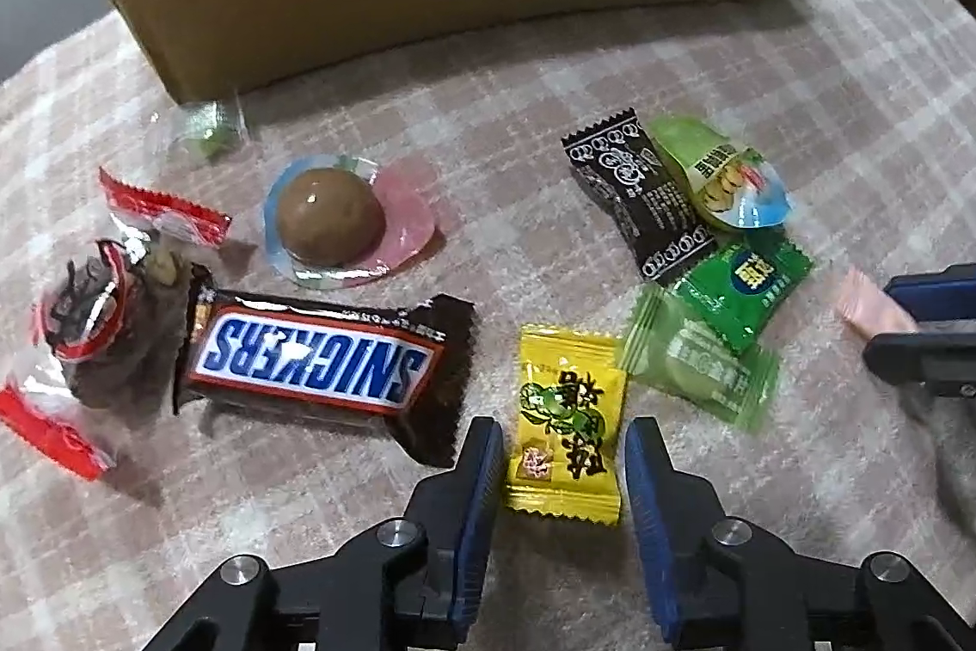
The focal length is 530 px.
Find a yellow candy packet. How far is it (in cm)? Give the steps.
Position in the image: (568, 418)
Opposite edges: (561, 518), (578, 331)
Apparent size = sqrt((578 - 561)**2 + (518 - 331)**2) = 188 px
Real size ~ 4.7 cm
Distance = focal length * real size / apparent size = 530 * 4.7 / 188 = 13.2 cm
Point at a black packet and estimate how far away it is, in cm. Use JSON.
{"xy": [644, 194], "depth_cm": 14.8}
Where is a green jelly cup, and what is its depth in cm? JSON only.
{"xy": [734, 173], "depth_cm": 14.4}
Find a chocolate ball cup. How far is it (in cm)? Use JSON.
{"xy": [334, 220], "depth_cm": 12.7}
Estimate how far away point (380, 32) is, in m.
0.153
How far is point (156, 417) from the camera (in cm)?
11.2
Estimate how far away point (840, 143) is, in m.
0.187
